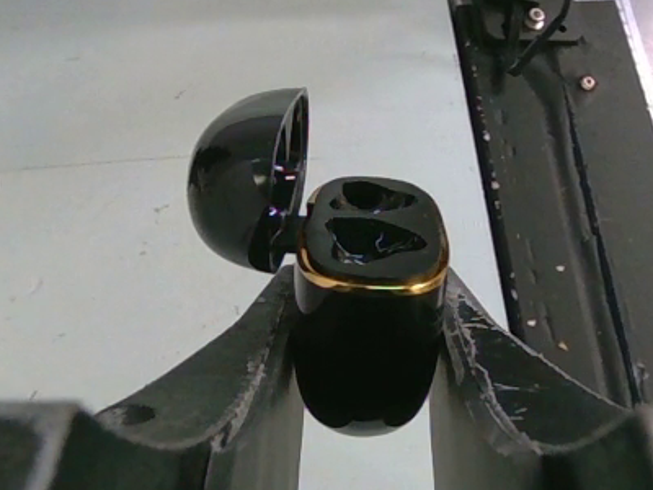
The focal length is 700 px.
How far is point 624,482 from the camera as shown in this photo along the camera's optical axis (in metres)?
0.033

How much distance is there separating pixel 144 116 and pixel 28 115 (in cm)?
6.1

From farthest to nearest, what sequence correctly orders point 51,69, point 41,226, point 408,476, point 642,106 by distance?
point 642,106 → point 51,69 → point 41,226 → point 408,476

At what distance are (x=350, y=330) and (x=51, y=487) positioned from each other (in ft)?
0.225

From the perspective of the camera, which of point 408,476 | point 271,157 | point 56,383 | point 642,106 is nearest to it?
point 408,476

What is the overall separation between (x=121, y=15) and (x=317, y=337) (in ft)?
1.217

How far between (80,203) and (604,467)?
14.75 inches

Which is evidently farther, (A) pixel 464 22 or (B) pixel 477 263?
(A) pixel 464 22

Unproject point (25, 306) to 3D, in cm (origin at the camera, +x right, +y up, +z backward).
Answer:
(-14.7, -2.9, -35.9)

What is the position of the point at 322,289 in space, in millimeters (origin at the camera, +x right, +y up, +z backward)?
(0, -6, -96)

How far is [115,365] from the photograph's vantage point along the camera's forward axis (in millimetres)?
355

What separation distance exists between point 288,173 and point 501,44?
376 mm

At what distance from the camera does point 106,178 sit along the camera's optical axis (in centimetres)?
38.5

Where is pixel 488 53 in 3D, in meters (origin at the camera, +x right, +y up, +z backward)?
(0.105, 0.124, -0.441)

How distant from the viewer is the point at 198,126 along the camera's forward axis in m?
0.402

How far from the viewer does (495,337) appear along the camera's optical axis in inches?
3.85

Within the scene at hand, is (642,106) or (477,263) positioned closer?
(477,263)

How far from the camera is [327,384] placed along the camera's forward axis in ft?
0.292

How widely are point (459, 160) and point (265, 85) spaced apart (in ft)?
0.408

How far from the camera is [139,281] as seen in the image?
36.9cm

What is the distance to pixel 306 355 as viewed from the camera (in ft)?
0.328

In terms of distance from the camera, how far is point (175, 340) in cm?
36.2
